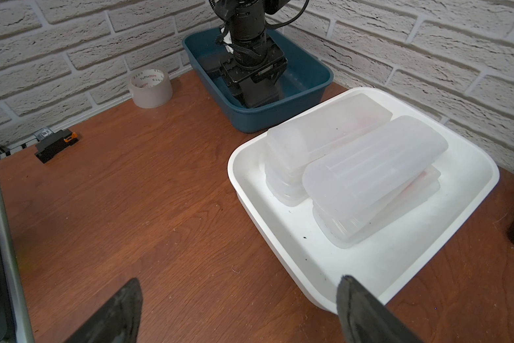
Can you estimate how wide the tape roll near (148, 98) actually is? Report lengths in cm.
8.9 cm
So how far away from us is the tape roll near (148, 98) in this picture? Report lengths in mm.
502 mm
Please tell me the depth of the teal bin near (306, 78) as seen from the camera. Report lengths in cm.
53.4 cm
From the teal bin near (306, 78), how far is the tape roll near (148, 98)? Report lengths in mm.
373 mm
